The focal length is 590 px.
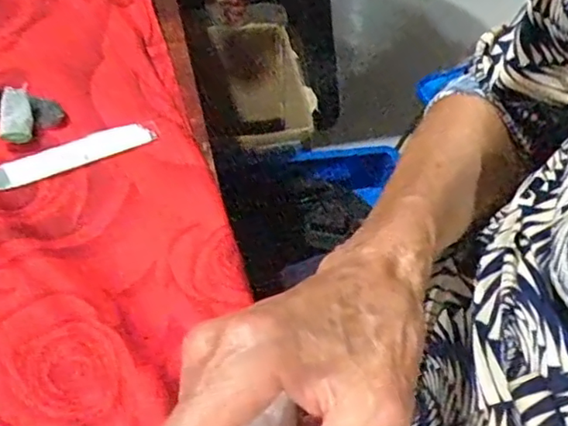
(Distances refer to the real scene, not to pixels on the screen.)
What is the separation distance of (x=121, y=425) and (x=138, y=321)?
0.163 feet

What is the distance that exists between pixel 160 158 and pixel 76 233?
0.239 ft

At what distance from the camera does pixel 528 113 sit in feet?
1.11

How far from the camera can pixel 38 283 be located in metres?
0.31

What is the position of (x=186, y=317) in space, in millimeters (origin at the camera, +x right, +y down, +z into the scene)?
(-50, 53, 302)

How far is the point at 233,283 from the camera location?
0.32 metres

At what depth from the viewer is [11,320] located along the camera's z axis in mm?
300

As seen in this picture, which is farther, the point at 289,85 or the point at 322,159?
the point at 289,85

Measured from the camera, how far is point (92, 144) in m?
0.37

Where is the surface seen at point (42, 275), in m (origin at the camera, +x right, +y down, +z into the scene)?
(-0.126, 0.032, 0.309)

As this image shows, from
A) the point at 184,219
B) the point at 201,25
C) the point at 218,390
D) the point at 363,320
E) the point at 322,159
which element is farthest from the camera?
the point at 201,25

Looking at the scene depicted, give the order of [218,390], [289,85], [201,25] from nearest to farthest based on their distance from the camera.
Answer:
[218,390]
[201,25]
[289,85]

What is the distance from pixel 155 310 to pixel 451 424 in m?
0.16

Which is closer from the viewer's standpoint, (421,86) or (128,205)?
(128,205)

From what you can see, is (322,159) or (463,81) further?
(322,159)

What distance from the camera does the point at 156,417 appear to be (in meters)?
0.27

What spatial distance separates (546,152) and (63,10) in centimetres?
37.3

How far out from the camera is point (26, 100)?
379mm

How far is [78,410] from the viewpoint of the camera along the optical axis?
272mm

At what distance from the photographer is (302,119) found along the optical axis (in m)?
1.02

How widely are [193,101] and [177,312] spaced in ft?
0.55

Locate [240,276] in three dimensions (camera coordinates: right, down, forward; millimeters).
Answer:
(-23, 34, 318)

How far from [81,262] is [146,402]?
3.45 inches
